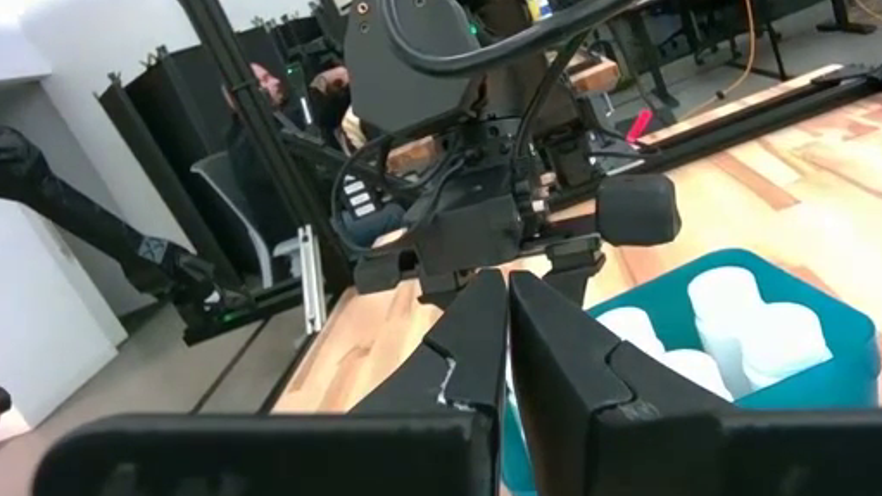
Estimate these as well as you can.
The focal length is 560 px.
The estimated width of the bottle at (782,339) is 36 millimeters.
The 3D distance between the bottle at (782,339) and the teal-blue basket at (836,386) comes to 29 millimeters.
